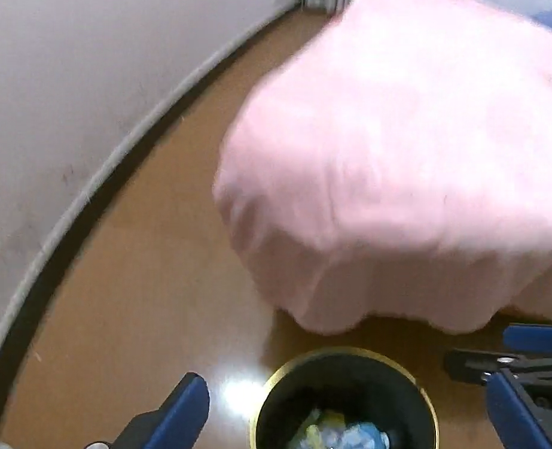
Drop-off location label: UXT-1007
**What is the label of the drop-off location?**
UXT-1007

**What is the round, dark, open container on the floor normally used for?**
Holding rubbish

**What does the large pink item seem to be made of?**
It seems to be made of soft fabric.

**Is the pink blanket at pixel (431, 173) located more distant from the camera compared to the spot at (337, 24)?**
no

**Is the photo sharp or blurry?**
Blurry

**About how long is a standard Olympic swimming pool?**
50 metres

